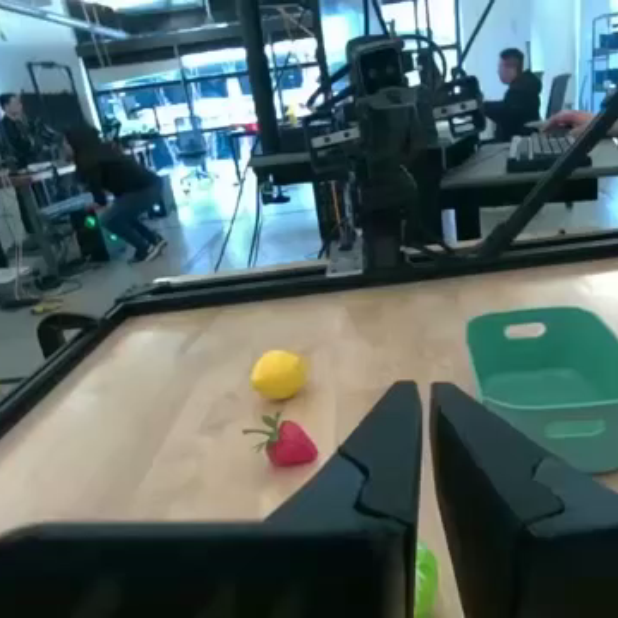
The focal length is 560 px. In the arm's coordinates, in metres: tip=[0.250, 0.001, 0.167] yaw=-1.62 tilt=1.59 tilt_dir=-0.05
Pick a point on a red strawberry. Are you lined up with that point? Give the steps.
Red strawberry: pixel (290, 447)
Spot straight below the gripper: below the picture
Offset right in the picture ~ -0.090 m
Offset up in the picture ~ 0.241 m
Picture right, in the arm's axes = (cos(yaw), sin(yaw)) = (cos(-1.62), sin(-1.62)) = (-0.049, -0.999)
Picture up, in the arm's axes = (-sin(yaw), cos(yaw)) = (0.999, -0.049)
Move = offset right * picture right + offset up * picture up = -0.090 * (-0.049, -0.999) + 0.241 * (0.999, -0.049) = (0.245, 0.078) m
Goal = tip + move = (0.250, 0.001) + (0.245, 0.078) = (0.495, 0.079) m
Distance to move = sqrt(0.245**2 + 0.078**2) = 0.257 m
Lined up (within 0.02 m)? 0.257 >= 0.02, so no
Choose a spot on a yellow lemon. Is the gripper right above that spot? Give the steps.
Yellow lemon: pixel (278, 375)
Spot straight below the gripper: below the picture
Offset right in the picture ~ -0.113 m
Offset up in the picture ~ 0.338 m
Picture right, in the arm's axes = (cos(yaw), sin(yaw)) = (cos(-1.62), sin(-1.62)) = (-0.049, -0.999)
Picture up, in the arm's axes = (-sin(yaw), cos(yaw)) = (0.999, -0.049)
Move = offset right * picture right + offset up * picture up = -0.113 * (-0.049, -0.999) + 0.338 * (0.999, -0.049) = (0.343, 0.096) m
Goal = tip + move = (0.250, 0.001) + (0.343, 0.096) = (0.593, 0.097) m
Distance to move = sqrt(0.343**2 + 0.096**2) = 0.356 m
Lined up (within 0.02 m)? 0.356 >= 0.02, so no
